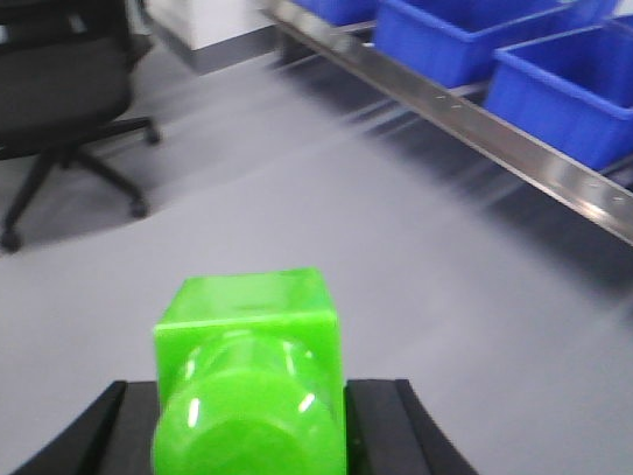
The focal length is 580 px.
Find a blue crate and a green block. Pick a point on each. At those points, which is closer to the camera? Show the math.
Blue crate: at (447, 40), depth ≈ 149.3 cm
Green block: at (250, 455), depth ≈ 8.8 cm
Comparison: 8.8 < 149.3
Answer: green block
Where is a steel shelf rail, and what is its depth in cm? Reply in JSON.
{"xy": [565, 180], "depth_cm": 130.6}
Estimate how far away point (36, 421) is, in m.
1.30
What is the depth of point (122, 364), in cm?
139.8
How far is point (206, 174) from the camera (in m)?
1.90
